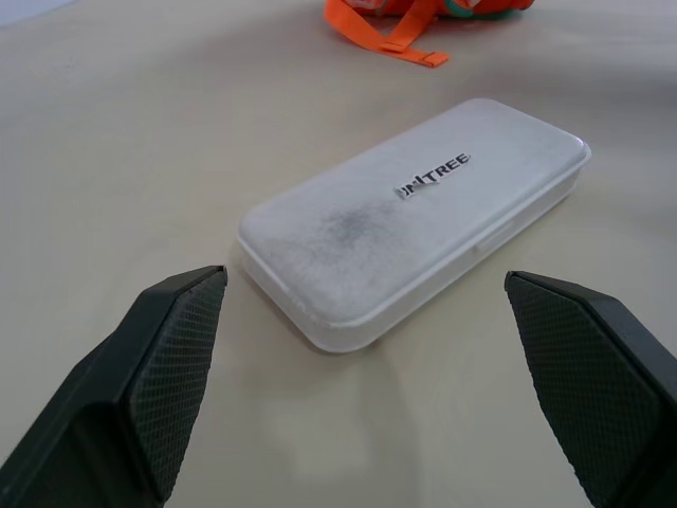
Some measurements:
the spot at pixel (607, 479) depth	6.5cm
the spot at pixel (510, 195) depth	18.7cm
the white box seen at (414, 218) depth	17.7cm
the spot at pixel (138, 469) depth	6.1cm
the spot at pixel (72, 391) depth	5.7cm
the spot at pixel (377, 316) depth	15.2cm
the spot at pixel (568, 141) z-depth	21.4cm
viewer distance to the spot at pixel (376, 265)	16.0cm
